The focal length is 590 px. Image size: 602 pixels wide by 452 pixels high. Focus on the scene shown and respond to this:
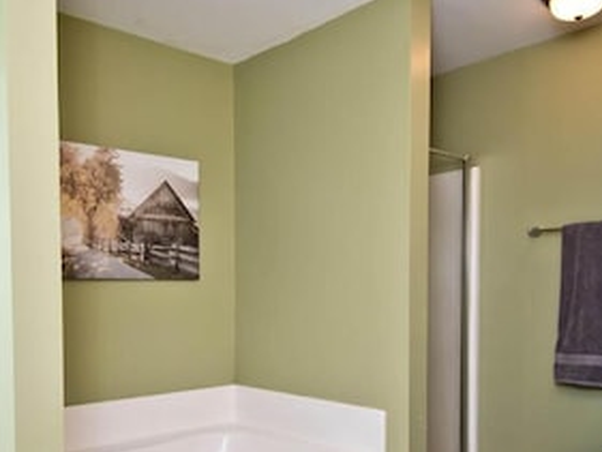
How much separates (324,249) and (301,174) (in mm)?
407

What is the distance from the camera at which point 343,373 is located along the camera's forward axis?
269cm

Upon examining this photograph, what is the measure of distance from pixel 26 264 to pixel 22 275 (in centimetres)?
3

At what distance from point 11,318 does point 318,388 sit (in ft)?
5.56

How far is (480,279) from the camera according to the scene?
330 cm

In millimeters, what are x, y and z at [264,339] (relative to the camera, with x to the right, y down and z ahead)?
(-201, 618, 3101)

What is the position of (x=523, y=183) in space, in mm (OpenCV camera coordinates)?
(1128, -192, 3198)

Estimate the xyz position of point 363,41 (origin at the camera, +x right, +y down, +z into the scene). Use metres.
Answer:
(0.26, -0.78, 2.78)

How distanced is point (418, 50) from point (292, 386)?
5.36 ft

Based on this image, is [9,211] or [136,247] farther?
[136,247]

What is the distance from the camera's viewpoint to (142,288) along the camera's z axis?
2915mm

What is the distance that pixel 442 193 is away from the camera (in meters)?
3.39

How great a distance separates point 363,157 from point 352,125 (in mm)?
163

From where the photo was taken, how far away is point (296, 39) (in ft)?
10.2

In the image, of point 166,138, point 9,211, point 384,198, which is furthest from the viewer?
point 166,138

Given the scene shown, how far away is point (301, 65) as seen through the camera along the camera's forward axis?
10.1ft

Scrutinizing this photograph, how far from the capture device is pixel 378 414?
251cm

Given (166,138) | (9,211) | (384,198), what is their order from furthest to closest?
(166,138) > (384,198) > (9,211)

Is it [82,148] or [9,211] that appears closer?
[9,211]

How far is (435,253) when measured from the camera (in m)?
3.33

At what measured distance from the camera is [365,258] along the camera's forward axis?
267 cm

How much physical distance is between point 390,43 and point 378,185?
58 cm
